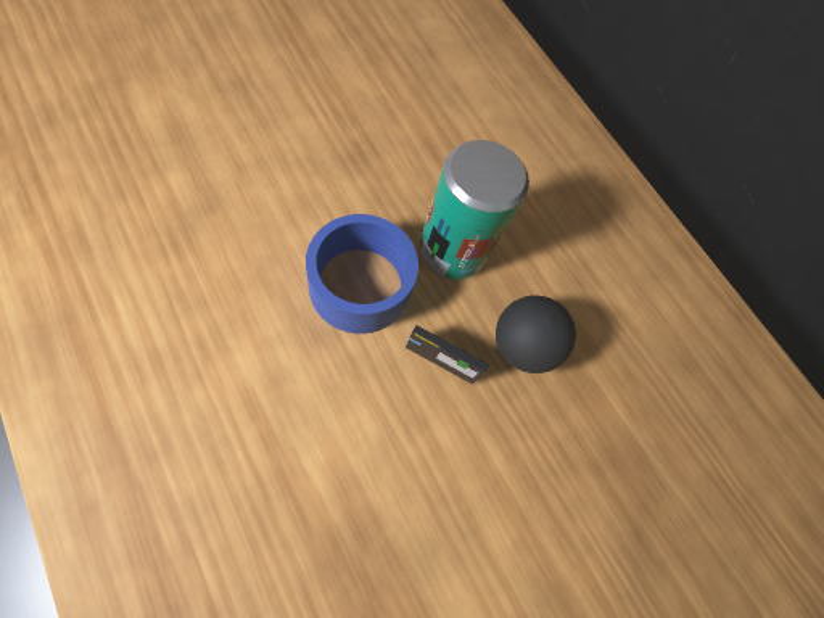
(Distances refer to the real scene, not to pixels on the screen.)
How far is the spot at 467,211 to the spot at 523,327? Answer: about 103 millimetres
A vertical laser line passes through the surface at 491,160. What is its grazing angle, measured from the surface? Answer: about 90 degrees
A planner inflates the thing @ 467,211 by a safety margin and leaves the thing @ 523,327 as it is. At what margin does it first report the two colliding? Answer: about 47 millimetres
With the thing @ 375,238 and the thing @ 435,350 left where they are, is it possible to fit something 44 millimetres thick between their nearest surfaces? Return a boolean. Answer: false
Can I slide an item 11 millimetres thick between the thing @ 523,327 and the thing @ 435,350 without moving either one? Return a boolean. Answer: true
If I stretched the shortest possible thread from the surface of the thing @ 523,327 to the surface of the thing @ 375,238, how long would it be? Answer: about 78 millimetres
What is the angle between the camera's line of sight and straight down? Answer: about 24 degrees
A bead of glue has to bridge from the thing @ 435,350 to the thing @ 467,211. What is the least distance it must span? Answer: about 70 millimetres
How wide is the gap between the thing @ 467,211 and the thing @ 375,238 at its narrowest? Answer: about 19 millimetres
